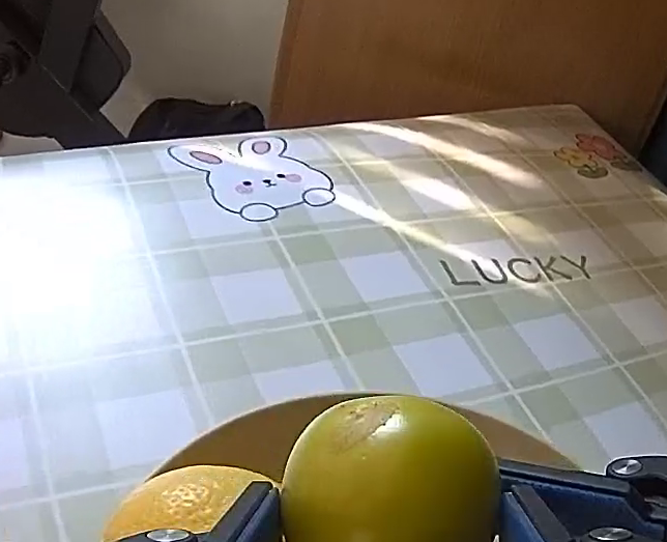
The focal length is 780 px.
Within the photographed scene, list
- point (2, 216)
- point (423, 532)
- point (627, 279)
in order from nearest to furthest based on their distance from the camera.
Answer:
point (423, 532), point (2, 216), point (627, 279)

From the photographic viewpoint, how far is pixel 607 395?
0.33 meters

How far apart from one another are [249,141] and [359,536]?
0.36m

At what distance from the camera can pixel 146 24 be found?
119.8cm

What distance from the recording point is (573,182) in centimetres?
48.1

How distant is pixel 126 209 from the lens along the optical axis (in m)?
0.38

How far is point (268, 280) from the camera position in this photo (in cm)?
35.4

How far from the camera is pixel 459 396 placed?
31.8 cm

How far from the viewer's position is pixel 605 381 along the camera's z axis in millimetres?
340

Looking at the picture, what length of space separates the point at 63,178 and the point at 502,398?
0.809 ft

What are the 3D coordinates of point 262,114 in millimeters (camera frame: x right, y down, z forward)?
(-115, -252, 1231)

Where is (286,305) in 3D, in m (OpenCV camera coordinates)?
(-0.021, 0.015, 0.342)

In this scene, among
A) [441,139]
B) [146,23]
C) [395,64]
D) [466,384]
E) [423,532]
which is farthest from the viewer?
[146,23]

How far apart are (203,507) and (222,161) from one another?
0.870 ft

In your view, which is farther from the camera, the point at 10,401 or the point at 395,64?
the point at 395,64

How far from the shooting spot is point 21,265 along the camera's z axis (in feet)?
1.09

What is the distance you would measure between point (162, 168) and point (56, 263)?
0.10 m

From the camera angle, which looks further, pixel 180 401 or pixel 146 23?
pixel 146 23

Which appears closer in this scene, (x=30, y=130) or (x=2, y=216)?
(x=2, y=216)

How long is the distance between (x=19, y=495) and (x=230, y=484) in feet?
0.31

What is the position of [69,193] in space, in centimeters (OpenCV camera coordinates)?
(-13.5, -4.1, 37.9)

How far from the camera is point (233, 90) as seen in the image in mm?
1287

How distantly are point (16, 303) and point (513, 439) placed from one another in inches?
8.30
